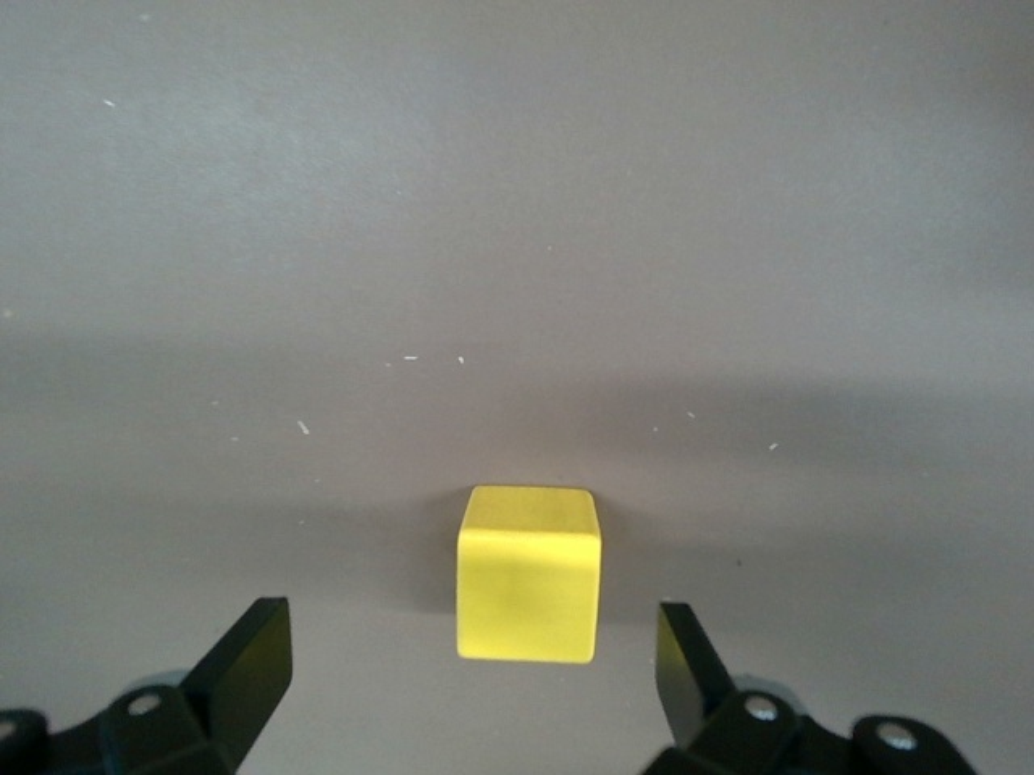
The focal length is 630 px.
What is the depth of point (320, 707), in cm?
28.4
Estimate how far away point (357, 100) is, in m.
0.23
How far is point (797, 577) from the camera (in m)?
0.26
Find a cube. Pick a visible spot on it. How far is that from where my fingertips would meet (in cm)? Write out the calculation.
Where the fingertips would meet: pixel (479, 617), depth ≈ 16.4 cm
Cube: pixel (529, 573), depth ≈ 21.6 cm
Ahead = object depth - fingertip depth = 21.6 - 16.4 = 5.2 cm
Right of the fingertips ≈ 1.4 cm
Down from the fingertips ≈ 0.4 cm
Distance = √(ahead² + right² + down²) = √(5.2² + 1.4² + 0.4²) = 5.4 cm
